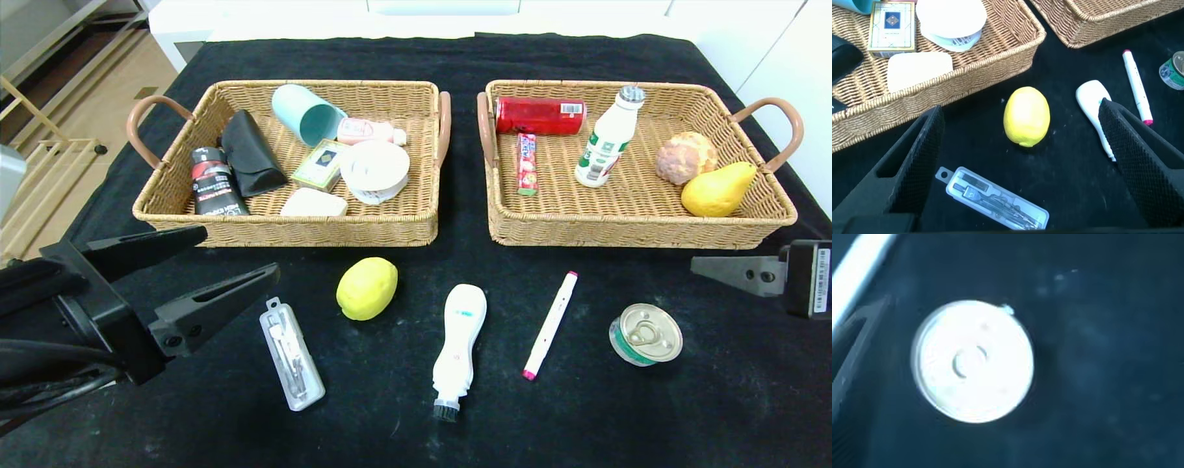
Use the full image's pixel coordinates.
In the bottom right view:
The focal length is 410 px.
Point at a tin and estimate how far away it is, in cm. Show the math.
Position in the image: (973, 360)
Endpoints: (912, 361), (1034, 361)
Size in pixels = 1034 - 912 = 122 px
Physical size: about 6.8 cm
Depth = focal length * physical size / size in pixels = 410 * 6.8 / 122 = 22.9 cm
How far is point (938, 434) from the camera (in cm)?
26.7
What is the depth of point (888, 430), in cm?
27.1
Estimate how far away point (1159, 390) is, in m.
0.247
